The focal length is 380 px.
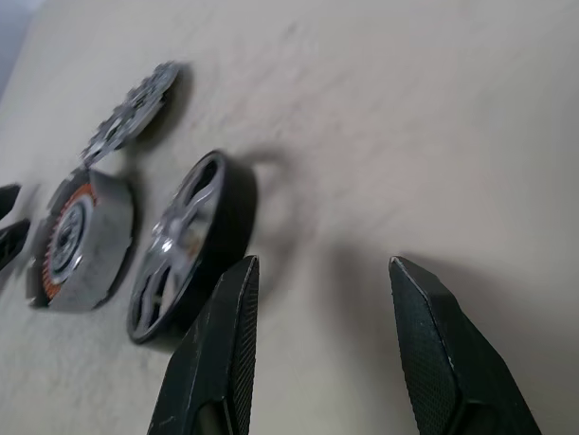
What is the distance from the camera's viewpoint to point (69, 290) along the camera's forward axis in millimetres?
201

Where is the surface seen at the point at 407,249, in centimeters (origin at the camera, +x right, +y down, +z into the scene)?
(3.4, 0.9, 10.9)

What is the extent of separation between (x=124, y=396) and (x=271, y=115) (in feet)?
0.489

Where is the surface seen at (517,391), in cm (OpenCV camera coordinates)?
(3.8, 2.9, 6.2)

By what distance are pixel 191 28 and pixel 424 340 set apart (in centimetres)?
25.6

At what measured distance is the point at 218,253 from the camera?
4.70 inches

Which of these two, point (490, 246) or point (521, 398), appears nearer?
point (521, 398)

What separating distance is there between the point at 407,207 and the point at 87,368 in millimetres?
195

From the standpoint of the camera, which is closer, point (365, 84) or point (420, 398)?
point (420, 398)

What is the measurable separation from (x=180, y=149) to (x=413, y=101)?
0.138 meters

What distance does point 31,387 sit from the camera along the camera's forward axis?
0.788 feet

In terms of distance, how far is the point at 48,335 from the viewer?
0.249 meters

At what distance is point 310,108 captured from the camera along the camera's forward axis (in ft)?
0.509

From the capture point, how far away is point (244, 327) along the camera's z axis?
0.075m

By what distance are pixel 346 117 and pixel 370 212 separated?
0.041 meters

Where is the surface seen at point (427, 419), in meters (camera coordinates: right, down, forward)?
(0.027, 0.040, 0.074)

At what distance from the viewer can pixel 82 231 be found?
20.3 centimetres

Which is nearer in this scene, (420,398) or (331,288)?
(420,398)

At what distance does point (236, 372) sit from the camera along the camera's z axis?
0.066 m

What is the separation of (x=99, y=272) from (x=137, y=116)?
0.093 metres

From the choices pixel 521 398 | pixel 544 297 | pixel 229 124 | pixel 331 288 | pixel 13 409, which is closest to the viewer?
pixel 521 398

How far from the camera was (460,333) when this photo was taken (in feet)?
0.231

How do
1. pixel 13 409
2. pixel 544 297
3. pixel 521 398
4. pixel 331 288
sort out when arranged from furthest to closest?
pixel 13 409 > pixel 331 288 > pixel 544 297 > pixel 521 398
